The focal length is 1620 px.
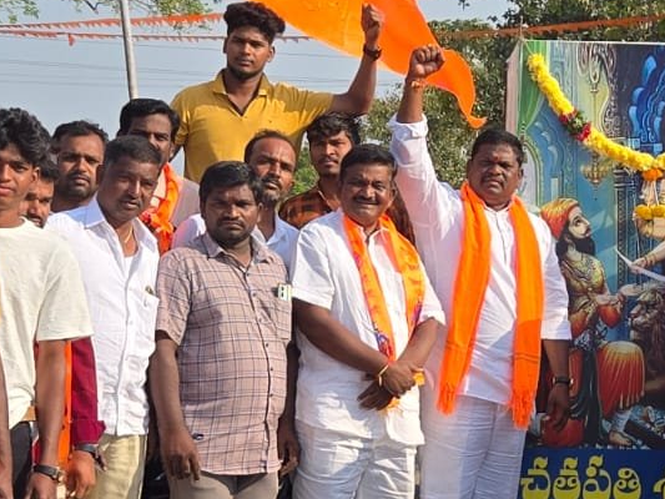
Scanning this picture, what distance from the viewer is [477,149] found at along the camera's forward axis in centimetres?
747

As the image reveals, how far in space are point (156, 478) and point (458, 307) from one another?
1.52 m

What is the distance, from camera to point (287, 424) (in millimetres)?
6665

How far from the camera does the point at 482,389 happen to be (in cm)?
722

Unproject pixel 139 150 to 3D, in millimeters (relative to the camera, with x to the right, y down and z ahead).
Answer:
(-690, -355, 5937)

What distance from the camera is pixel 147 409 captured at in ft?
20.3

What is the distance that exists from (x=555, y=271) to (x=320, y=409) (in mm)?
1518

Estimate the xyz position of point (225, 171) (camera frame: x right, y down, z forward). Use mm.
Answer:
(-409, -300, 6340)

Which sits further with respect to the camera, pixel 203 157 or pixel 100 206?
pixel 203 157

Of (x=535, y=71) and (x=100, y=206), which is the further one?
(x=535, y=71)

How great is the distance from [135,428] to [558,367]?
2.36m

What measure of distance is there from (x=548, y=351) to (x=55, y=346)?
3042 mm

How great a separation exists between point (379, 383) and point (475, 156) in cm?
136

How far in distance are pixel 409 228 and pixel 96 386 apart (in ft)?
7.53

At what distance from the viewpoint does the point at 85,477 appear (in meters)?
5.49

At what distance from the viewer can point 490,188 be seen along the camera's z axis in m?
7.39

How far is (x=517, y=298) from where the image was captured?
24.1 feet

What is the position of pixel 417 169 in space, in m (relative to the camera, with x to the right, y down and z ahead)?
(0.38, -0.36, 7.18)

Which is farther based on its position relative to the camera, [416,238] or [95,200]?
[416,238]

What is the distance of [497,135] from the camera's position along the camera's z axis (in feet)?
24.6

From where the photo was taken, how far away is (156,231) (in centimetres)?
685
